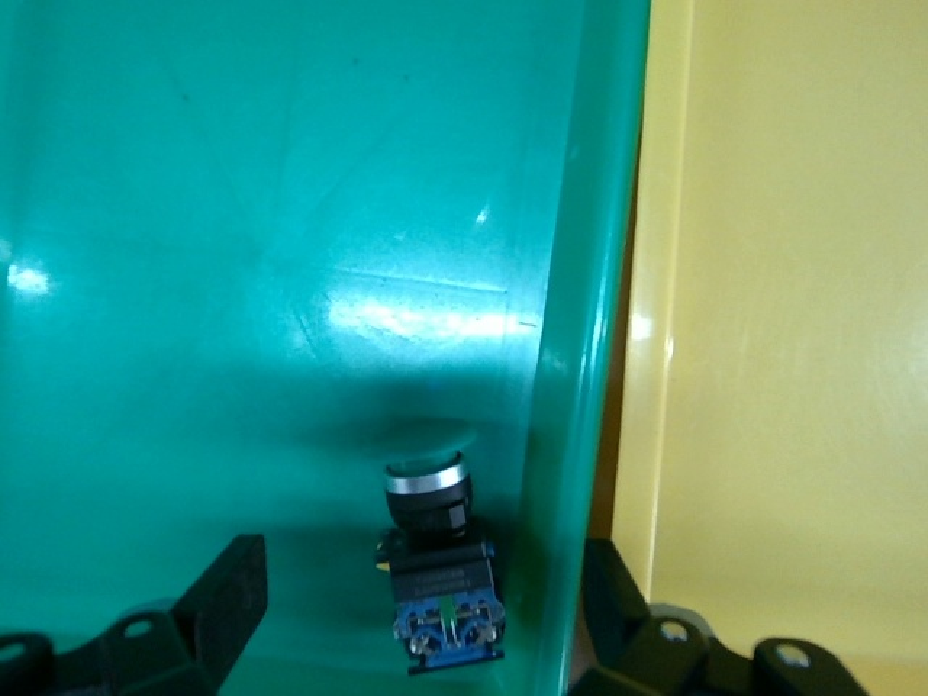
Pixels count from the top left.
Operator: Looking at the wrist camera feed, what's the up/down separation between the green button @ [442, 566] and the gripper's pointing line (cm)? Answer in JSON. Positive means down.
Robot: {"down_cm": 1.2}
Operator: How far forward is the green button @ [442, 566], measured from the fingertips along where the gripper points (cm)? Answer in JSON.
Robot: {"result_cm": 1.7}
Operator: Determine the left-right offset of the green button @ [442, 566] from the fingertips. (in cm) Answer in JSON. Count right as positive.
Robot: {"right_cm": 0.3}
